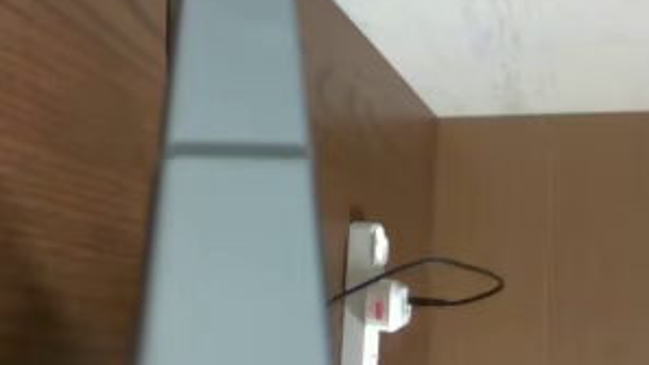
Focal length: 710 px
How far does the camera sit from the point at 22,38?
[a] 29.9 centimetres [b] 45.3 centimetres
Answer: a
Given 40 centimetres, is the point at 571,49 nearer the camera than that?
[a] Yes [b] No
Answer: b
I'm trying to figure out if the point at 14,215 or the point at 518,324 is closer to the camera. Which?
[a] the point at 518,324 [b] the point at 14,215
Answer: b
